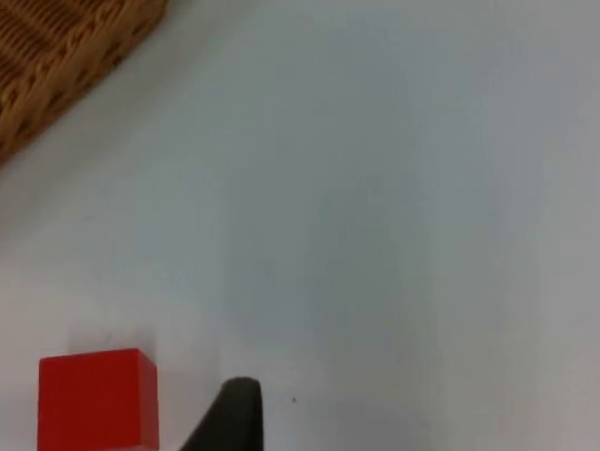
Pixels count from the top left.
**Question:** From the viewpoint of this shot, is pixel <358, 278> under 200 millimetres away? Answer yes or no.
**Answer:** no

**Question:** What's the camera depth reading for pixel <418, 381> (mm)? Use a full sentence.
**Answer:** From where the picture was taken, pixel <418, 381> is about 379 millimetres away.

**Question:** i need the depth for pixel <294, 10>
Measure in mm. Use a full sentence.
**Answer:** Measured from the camera, pixel <294, 10> is 488 millimetres away.

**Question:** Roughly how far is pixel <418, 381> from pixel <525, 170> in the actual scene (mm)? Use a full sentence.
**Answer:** The segment joining pixel <418, 381> and pixel <525, 170> has a length of 155 millimetres.

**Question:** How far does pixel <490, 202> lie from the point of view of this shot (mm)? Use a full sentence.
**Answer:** The depth of pixel <490, 202> is 425 millimetres.

